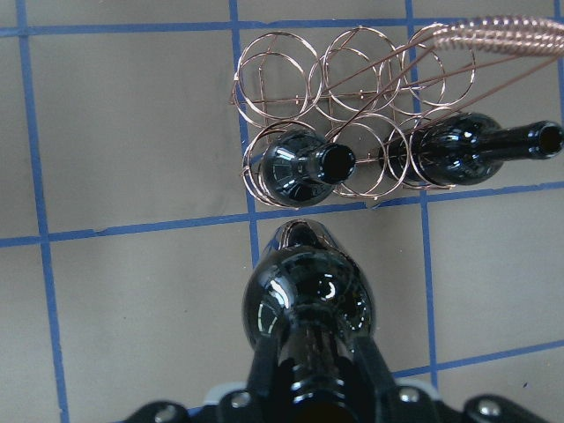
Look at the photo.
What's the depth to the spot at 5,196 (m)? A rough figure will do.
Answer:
Around 0.46 metres.
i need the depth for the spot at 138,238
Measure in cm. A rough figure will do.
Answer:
It's 49 centimetres away.
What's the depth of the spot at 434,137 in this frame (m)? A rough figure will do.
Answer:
Approximately 0.41 metres.
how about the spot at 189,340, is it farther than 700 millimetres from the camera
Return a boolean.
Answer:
False
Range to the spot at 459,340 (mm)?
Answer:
580 millimetres, roughly.
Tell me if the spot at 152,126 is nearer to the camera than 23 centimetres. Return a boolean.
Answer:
False
